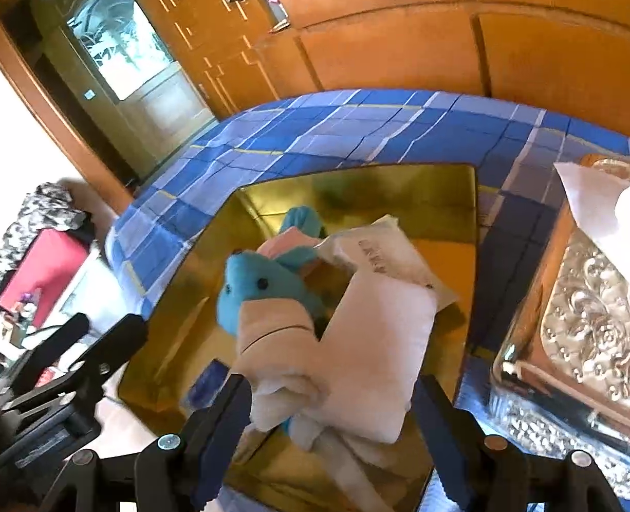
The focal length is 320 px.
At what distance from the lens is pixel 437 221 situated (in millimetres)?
276

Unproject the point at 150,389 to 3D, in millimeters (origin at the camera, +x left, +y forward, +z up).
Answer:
(172, 272, -131)

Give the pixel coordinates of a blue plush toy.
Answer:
[260, 285]

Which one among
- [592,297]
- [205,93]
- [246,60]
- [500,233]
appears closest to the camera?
[592,297]

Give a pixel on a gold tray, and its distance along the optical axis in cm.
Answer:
(441,193), 27.1 cm

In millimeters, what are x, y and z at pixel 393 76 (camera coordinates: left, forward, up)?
(-140, 509, 338)

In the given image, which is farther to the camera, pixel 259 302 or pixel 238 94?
pixel 238 94

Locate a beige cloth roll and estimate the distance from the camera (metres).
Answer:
(281,347), 0.162 metres

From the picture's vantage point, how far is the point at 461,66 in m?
0.399

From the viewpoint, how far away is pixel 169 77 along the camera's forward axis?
2.865 metres

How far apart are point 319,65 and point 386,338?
0.636 meters

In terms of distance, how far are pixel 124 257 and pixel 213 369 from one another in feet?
1.429

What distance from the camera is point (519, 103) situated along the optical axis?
1.213 feet

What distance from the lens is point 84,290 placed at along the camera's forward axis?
119.6cm

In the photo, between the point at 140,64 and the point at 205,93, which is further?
the point at 140,64

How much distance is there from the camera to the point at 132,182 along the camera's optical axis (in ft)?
9.679

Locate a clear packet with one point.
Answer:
(380, 254)

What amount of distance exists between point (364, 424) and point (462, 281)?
137 mm

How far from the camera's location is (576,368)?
7.7cm

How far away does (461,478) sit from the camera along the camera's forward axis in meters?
0.056

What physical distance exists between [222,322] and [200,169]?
1.608ft
